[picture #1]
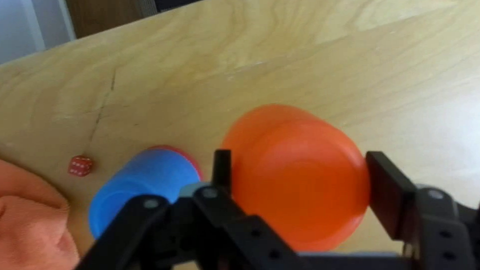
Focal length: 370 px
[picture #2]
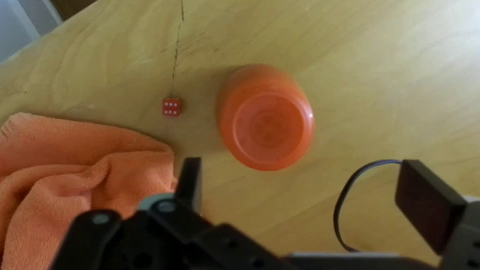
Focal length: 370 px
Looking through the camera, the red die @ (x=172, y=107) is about 32.3 cm away.
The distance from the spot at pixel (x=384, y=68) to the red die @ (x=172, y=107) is 19.3 cm.
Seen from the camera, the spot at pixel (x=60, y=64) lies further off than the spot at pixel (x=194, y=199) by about 20.1 cm.
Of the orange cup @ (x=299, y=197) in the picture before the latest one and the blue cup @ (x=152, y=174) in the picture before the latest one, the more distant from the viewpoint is the blue cup.
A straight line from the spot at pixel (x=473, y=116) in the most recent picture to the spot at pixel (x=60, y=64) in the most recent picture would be 38.0 cm long.
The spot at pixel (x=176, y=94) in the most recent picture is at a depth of 33.5 cm.
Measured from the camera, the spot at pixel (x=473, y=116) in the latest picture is 34.3 cm away.
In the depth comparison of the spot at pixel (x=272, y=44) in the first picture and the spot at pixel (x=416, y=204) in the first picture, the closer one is the spot at pixel (x=416, y=204) in the first picture.
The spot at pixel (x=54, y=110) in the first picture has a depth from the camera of 34.1 cm.
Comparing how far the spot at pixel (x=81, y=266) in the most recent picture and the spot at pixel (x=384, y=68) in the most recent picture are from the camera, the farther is the spot at pixel (x=384, y=68) in the most recent picture.
